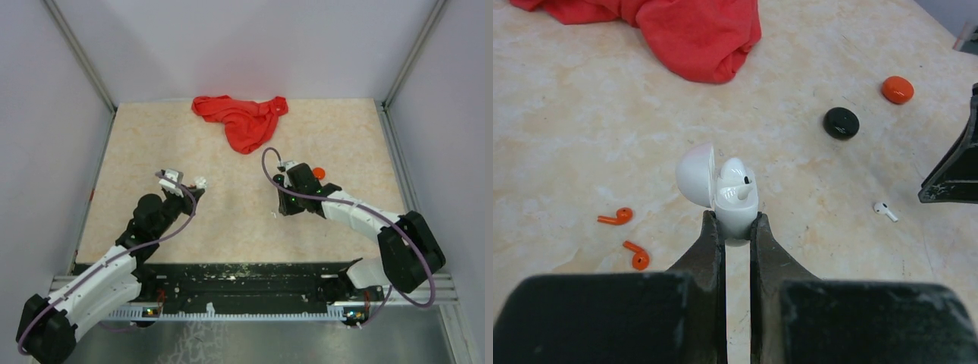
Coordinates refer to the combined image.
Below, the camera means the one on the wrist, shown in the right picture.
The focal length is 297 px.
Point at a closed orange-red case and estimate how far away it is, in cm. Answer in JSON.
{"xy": [898, 90], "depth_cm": 45.2}
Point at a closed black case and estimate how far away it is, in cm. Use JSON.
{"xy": [841, 122], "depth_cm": 39.0}
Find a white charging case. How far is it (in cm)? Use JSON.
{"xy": [737, 207], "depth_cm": 12.9}
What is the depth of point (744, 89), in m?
0.413
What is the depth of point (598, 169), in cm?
31.2
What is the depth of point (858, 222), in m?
0.343
